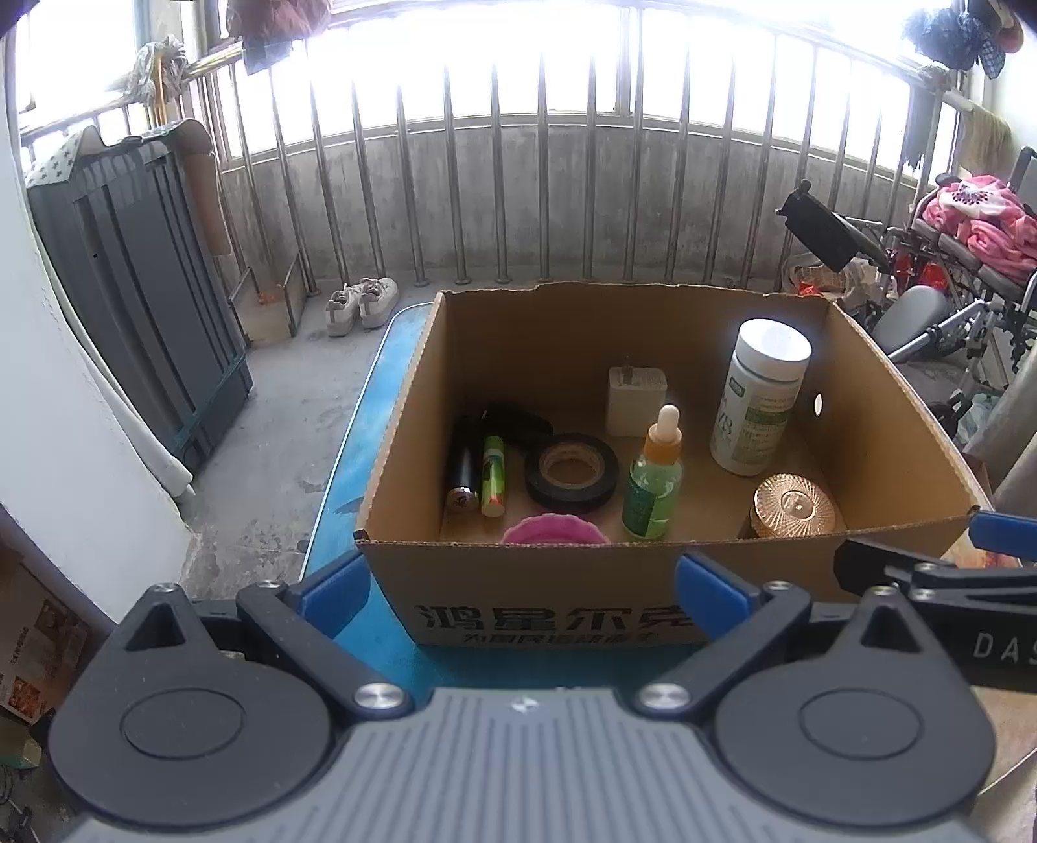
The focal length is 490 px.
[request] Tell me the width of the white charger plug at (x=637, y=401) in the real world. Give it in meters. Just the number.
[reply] 0.043
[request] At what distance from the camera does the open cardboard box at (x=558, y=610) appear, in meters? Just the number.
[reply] 0.209
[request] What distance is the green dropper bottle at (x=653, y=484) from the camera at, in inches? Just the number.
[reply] 10.6
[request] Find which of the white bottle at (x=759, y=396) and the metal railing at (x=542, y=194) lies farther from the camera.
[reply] metal railing
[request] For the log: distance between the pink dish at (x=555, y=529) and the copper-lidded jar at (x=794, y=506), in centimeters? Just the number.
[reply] 14.9
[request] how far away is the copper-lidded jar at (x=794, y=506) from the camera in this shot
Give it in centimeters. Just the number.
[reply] 26.1
